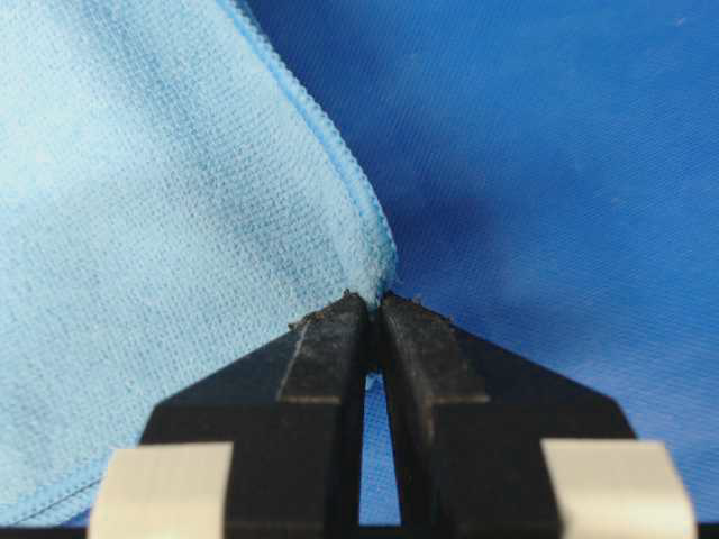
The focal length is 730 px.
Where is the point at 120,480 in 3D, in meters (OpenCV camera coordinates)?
(-0.024, 0.021, 0.075)

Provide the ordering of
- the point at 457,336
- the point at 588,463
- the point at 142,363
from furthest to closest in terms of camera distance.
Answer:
the point at 142,363 > the point at 457,336 > the point at 588,463

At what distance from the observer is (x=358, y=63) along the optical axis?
19.5 centimetres

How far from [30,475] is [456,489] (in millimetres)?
134

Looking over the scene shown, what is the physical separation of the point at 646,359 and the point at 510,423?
125 mm

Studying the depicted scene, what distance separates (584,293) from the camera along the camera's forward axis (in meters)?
0.193

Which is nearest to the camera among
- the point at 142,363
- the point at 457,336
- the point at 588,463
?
the point at 588,463

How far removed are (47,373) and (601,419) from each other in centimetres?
14.1

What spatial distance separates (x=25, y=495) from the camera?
0.173 m

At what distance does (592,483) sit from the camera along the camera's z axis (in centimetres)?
7.6

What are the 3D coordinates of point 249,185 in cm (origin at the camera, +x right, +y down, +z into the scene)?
(-2.5, -2.3, 17.6)

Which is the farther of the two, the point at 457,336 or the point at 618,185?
the point at 618,185

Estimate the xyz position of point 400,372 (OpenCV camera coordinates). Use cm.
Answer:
(0.7, 1.4, 11.2)

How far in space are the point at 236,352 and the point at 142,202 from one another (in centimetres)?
4.4

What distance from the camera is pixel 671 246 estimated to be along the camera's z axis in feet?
0.633

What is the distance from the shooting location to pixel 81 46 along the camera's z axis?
0.591 ft

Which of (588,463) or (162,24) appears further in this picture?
(162,24)

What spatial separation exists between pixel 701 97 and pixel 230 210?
12.8 centimetres

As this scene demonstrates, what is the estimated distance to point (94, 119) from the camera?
0.593ft

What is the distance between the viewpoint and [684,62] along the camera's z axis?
196mm

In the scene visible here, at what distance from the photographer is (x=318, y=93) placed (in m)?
0.194
